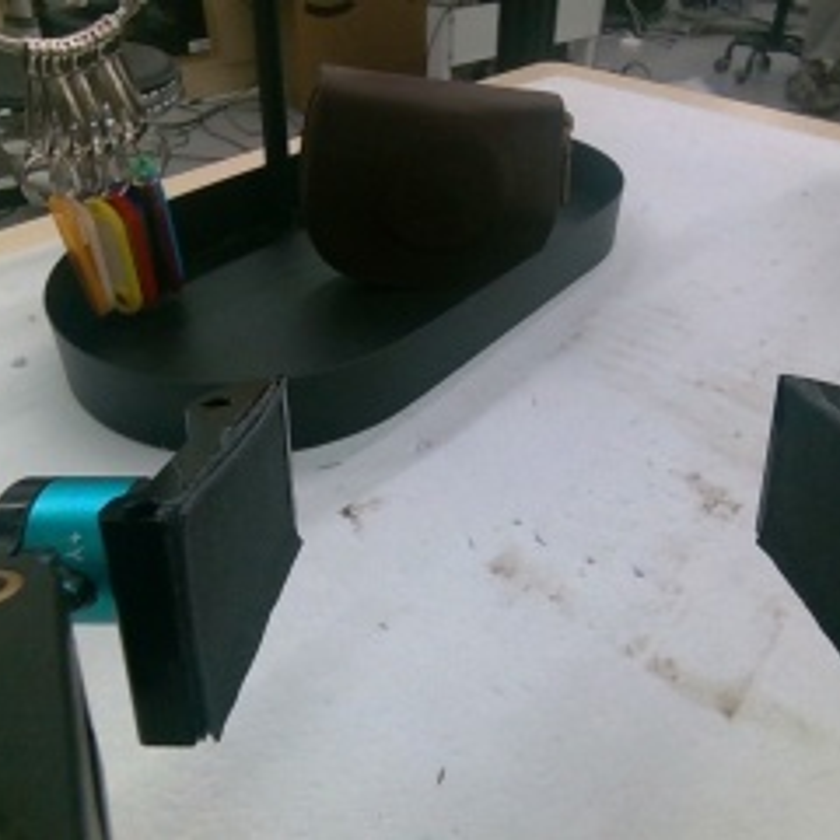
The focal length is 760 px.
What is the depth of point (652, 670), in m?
0.195
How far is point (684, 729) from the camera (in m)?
0.182
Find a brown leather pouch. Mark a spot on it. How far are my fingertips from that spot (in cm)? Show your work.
Where the fingertips would meet: pixel (526, 470), depth: about 11.4 cm
Brown leather pouch: pixel (432, 155), depth: about 29.9 cm
Forward = object depth - fingertip depth = 29.9 - 11.4 = 18.5 cm
Right of the fingertips: about -2.1 cm
Down from the fingertips: about -11.2 cm
Total distance = sqrt(forward^2 + right^2 + down^2) = sqrt(18.5^2 + (-2.1)^2 + (-11.2)^2) = 21.7 cm
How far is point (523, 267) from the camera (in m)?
0.307
